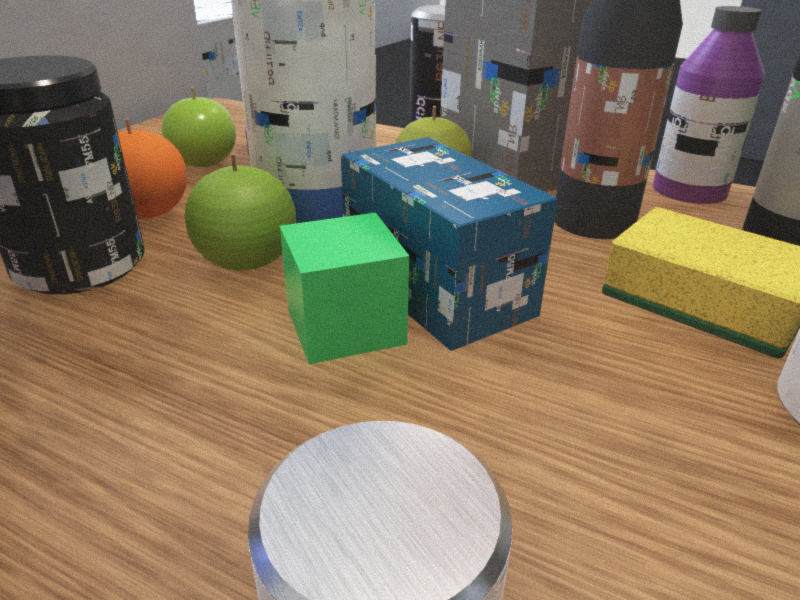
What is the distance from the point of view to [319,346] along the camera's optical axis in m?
0.32

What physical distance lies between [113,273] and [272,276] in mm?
94

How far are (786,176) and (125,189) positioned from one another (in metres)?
0.39

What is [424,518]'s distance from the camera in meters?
0.20

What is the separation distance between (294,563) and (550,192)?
15.77 inches

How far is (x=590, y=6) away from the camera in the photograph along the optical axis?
0.39m

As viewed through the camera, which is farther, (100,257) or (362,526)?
(100,257)

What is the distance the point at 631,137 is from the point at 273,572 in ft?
1.12

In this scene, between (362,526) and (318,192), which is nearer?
(362,526)

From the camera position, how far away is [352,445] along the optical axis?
8.89 inches

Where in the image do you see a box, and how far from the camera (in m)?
[456,235], 0.297 m

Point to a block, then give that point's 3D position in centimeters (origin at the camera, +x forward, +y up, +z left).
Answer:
(345, 286), at (30.5, 0.7, 2.6)

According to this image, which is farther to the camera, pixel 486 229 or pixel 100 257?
pixel 100 257

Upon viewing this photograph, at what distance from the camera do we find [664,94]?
40.2cm

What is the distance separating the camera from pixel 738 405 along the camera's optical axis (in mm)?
298

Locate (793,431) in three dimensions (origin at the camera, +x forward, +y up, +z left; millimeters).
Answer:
(284, -59, -177)

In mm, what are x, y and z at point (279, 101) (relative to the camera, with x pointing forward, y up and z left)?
(384, 121, 73)

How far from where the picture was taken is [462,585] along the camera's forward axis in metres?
0.18

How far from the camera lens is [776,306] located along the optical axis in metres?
0.32
